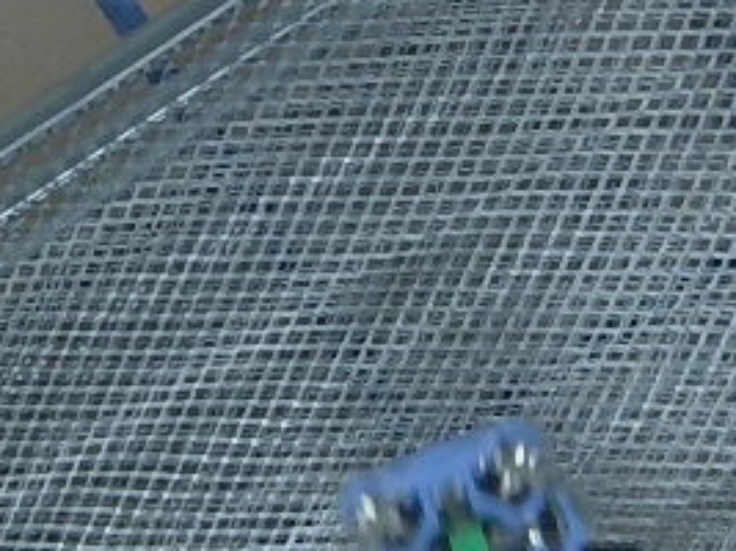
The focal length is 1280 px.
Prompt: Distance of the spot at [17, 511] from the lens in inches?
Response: 14.2 inches

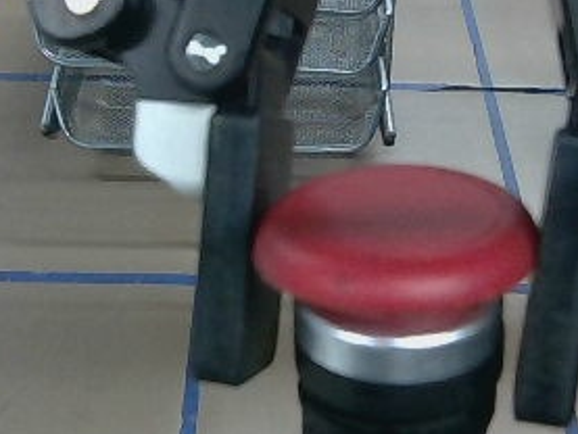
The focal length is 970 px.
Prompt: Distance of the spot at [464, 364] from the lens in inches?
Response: 4.9 inches

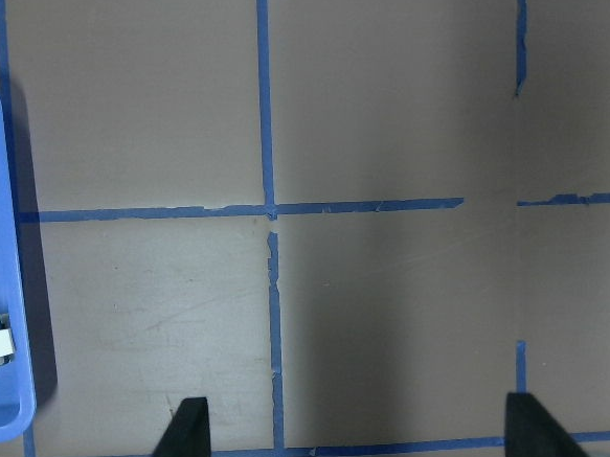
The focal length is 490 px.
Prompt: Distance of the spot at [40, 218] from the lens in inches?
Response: 18.1 inches

